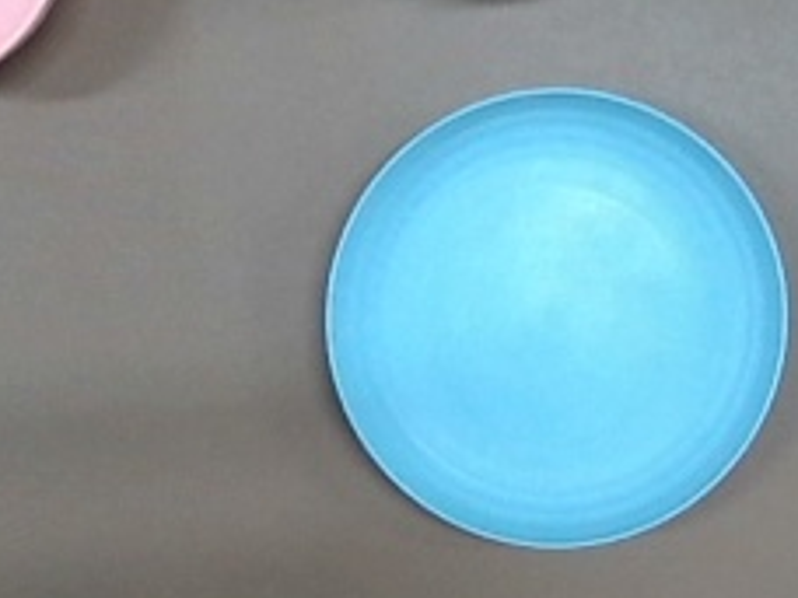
**Question:** I'm curious how wide the blue plate is. Answer in a sentence.
**Answer:** For the blue plate, the width is 20.3 centimetres.

